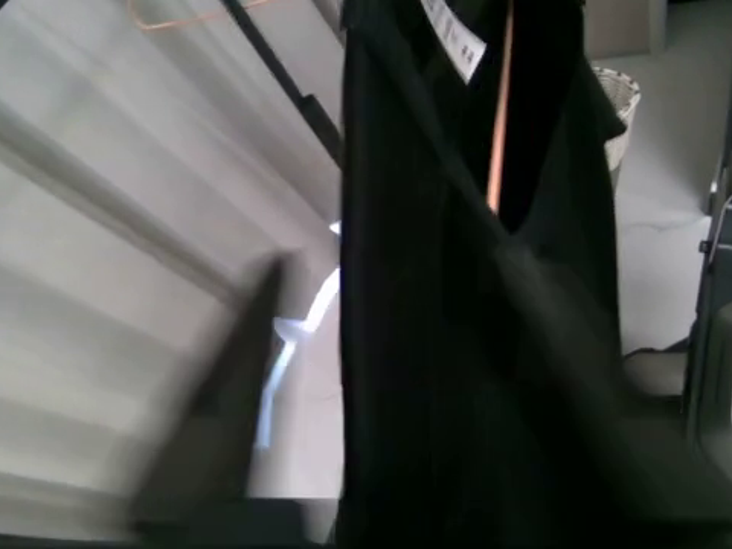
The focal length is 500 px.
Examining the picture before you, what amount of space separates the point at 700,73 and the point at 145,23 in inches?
55.44

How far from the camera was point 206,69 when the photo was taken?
3.523ft

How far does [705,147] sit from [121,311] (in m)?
1.438

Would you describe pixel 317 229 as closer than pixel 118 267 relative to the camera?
No

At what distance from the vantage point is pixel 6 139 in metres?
0.812

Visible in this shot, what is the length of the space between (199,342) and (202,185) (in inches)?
14.72

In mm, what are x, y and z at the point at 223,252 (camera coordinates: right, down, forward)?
(-343, -53, 1192)

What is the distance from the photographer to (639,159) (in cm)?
131.0

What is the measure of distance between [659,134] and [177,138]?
3.984 ft

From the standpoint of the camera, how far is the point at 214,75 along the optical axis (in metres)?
1.091

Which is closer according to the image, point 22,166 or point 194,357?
point 22,166

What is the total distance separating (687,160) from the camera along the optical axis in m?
1.258

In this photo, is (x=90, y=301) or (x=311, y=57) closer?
(x=90, y=301)

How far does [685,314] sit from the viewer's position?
3.541ft

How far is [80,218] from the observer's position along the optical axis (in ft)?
3.023

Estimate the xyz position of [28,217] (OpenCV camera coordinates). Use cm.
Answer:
(-59.3, -10.0, 85.4)

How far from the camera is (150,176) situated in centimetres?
101.7

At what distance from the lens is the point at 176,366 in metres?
1.149

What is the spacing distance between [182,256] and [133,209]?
6.10 inches

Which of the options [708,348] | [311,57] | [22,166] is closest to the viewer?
[708,348]

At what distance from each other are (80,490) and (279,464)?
1.512 feet

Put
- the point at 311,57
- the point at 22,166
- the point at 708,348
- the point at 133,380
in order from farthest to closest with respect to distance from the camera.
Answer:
the point at 311,57, the point at 133,380, the point at 22,166, the point at 708,348

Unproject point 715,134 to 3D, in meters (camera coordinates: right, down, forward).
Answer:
(0.883, -0.353, 1.262)
